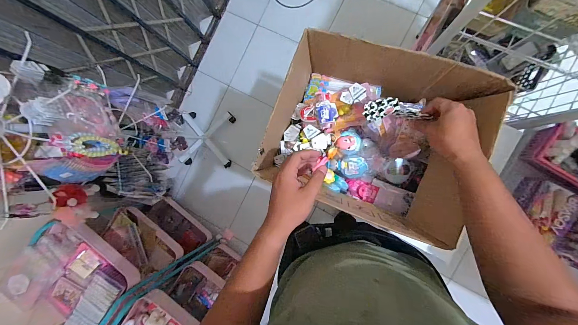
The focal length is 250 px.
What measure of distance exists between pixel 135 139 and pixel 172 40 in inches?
31.88

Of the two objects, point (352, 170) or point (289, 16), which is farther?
point (289, 16)

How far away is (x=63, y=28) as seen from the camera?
2.921ft

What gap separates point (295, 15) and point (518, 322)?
1.575 m

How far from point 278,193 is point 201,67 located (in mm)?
1375

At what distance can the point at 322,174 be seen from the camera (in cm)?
42.5

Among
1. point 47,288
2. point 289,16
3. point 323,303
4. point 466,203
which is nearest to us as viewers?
point 323,303

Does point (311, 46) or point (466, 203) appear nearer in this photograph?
point (466, 203)

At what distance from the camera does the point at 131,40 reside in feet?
3.666

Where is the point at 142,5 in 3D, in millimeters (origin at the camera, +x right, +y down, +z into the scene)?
(-636, -682, 1094)

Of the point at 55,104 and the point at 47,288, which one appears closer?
the point at 55,104

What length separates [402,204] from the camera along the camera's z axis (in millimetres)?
640

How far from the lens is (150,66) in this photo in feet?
4.176

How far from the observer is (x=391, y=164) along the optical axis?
65.1 cm

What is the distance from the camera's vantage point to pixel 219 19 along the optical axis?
153.8 cm

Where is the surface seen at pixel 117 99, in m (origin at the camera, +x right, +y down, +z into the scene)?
(-0.543, -0.199, 0.798)

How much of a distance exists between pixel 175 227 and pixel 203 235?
15.7 cm

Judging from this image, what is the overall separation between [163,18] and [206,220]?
1086 millimetres

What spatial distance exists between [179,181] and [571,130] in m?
1.607

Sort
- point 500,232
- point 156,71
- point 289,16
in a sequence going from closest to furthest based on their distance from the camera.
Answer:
1. point 500,232
2. point 156,71
3. point 289,16

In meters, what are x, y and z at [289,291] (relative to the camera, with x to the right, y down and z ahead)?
(0.001, 0.208, 0.405)

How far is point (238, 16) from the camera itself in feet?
4.950

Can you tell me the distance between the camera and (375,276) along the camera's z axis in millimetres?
362
